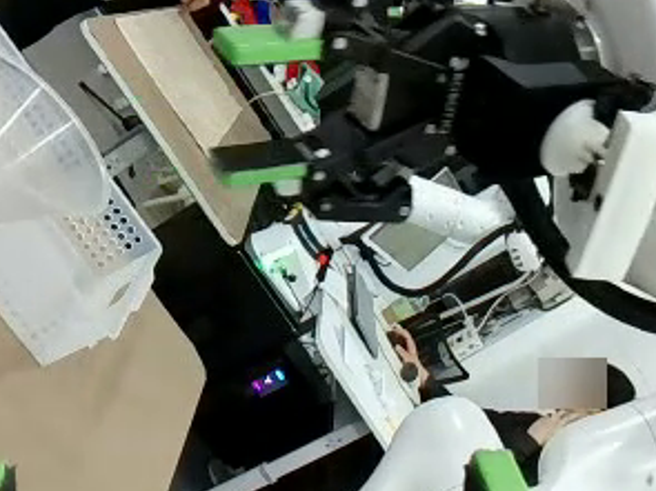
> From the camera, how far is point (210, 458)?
About 9.2 feet
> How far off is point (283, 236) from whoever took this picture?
About 6.3 feet
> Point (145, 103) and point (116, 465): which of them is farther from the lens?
Point (145, 103)
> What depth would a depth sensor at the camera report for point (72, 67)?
About 12.1 feet
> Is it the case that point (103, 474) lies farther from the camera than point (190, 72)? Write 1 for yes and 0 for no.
0
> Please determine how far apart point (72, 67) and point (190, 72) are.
About 5.7 feet
